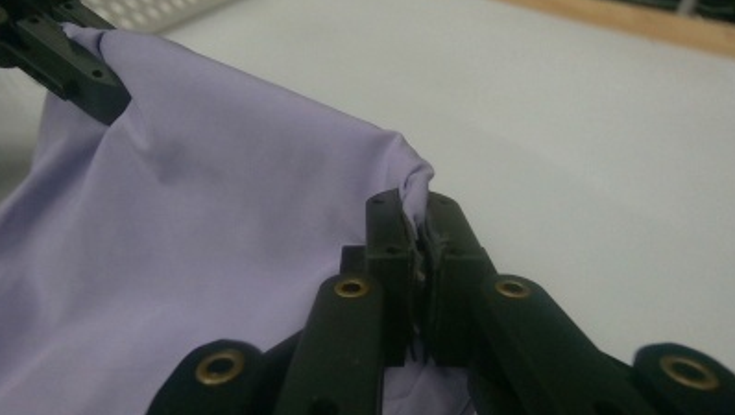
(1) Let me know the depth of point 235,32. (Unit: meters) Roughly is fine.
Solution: about 0.42 m
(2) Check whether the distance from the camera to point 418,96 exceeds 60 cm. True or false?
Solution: false
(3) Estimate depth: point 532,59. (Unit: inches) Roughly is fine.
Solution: about 13 in
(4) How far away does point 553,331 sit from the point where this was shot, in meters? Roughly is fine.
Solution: about 0.06 m
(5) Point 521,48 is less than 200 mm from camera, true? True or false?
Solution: false
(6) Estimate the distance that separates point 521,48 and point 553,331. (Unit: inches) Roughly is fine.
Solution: about 13 in
